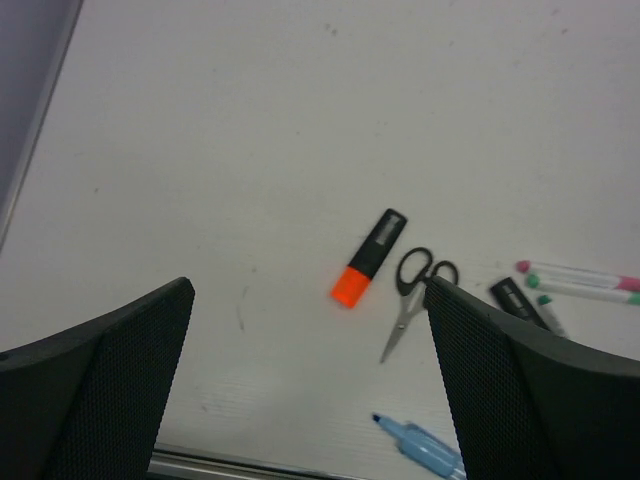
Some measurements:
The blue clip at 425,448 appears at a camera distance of 335 mm.
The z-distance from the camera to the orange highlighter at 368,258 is 370 mm.
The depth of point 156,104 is 431 mm.
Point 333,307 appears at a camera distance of 376 mm.
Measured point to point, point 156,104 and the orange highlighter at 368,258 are 291 mm apart.
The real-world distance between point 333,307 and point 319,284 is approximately 26 mm.
